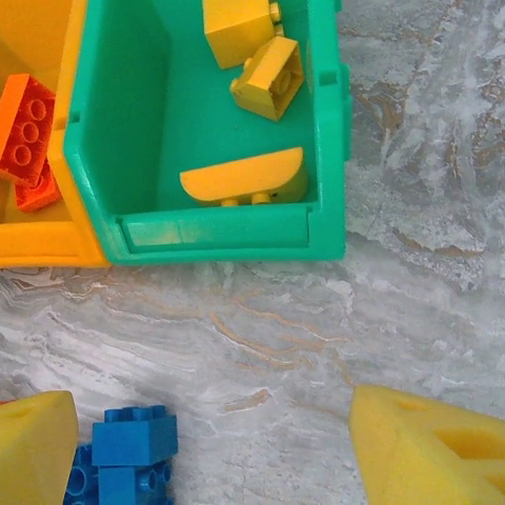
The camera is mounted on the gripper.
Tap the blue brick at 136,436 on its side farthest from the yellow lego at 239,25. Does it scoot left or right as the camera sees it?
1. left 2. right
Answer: 2.
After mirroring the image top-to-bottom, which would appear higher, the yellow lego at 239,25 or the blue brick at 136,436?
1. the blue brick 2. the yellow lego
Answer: 1.
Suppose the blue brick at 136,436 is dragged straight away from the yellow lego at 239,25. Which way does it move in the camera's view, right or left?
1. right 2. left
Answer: 2.
